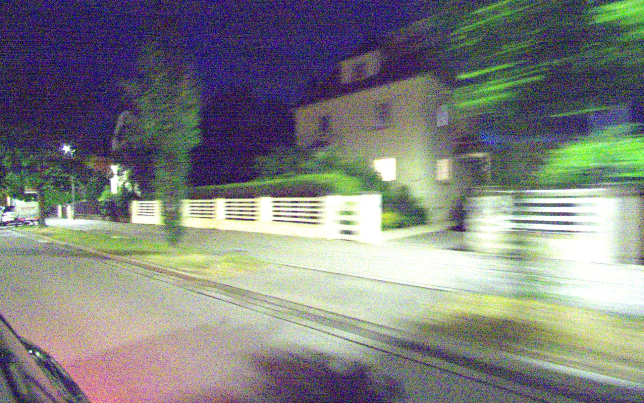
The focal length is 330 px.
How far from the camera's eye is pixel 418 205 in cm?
1615

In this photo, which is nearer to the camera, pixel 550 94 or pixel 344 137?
pixel 550 94

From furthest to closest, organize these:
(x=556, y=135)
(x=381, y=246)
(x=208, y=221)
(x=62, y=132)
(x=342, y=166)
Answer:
(x=62, y=132), (x=208, y=221), (x=342, y=166), (x=381, y=246), (x=556, y=135)

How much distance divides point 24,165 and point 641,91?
23.9 metres

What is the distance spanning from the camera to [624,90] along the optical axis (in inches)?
118

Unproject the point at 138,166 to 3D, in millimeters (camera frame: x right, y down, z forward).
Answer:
(-11327, -2067, 21232)

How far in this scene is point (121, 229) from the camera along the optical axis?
1843 cm

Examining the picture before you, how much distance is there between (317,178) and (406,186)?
6.92 meters

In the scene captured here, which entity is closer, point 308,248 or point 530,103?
point 530,103

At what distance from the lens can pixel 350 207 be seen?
402 inches

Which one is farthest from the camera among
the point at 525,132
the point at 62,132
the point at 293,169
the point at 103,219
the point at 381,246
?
the point at 103,219

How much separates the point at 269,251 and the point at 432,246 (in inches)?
173

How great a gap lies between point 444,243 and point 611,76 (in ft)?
23.3

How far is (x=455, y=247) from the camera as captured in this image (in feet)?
29.5

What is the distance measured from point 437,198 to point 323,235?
348 inches

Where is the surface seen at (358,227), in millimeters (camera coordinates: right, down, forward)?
(1244, 776, 9941)

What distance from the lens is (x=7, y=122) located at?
18.1 m

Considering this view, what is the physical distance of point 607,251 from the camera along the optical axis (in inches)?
246

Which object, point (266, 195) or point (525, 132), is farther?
point (266, 195)

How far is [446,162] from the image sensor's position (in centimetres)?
1857

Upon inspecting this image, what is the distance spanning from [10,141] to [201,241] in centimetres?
1516

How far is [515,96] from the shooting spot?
352 cm

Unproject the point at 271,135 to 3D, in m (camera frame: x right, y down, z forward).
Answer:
(-3.81, -5.27, 27.98)
